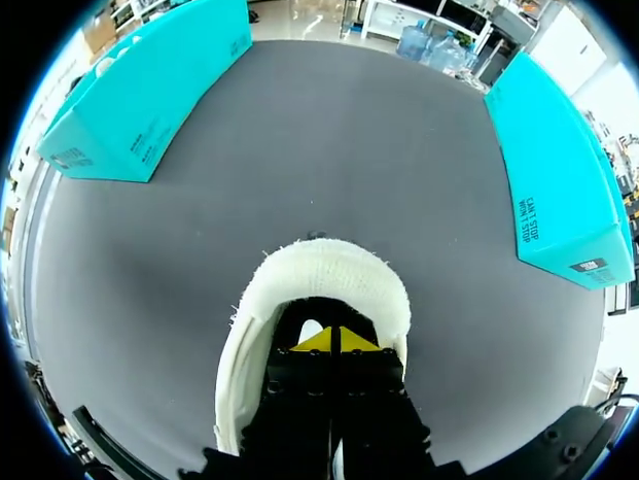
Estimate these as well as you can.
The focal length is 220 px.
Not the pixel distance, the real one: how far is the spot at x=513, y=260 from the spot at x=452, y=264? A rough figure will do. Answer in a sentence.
The spot at x=452, y=264 lies at a distance from the spot at x=513, y=260 of about 10 centimetres.
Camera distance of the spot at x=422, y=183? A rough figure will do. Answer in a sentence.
The spot at x=422, y=183 has a depth from the camera of 18 centimetres.
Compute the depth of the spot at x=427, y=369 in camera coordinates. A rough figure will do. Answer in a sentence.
Looking through the camera, the spot at x=427, y=369 is about 14 centimetres away.
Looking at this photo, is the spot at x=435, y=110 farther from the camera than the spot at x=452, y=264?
Yes
